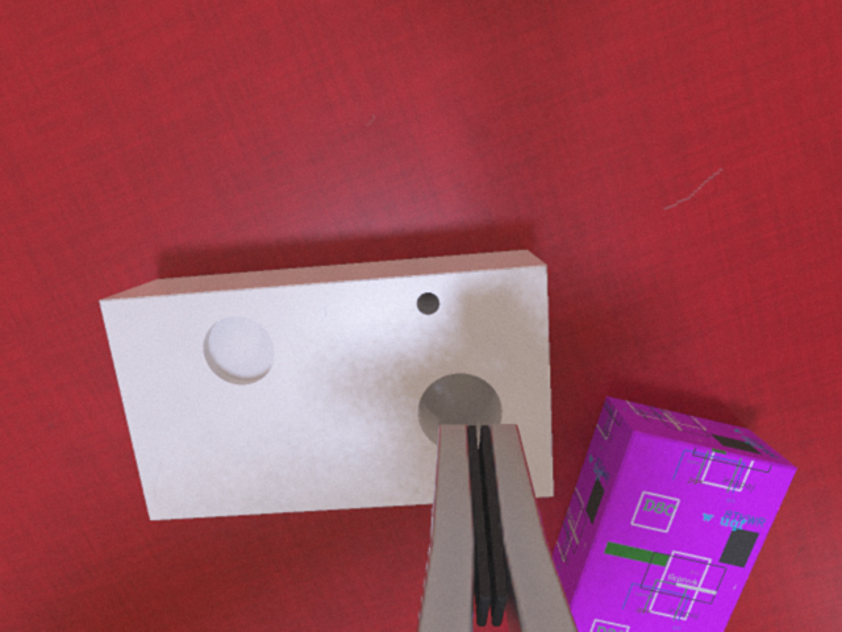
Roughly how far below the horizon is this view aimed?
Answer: 76 deg
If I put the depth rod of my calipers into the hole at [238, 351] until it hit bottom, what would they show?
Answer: 0.004 metres
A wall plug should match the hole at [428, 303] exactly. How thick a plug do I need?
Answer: 0.007 metres
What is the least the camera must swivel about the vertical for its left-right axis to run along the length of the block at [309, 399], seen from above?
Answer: 5 deg
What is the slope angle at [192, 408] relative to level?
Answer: 0 deg
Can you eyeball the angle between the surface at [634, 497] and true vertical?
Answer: 90 deg
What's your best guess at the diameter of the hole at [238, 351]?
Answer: 0.023 metres
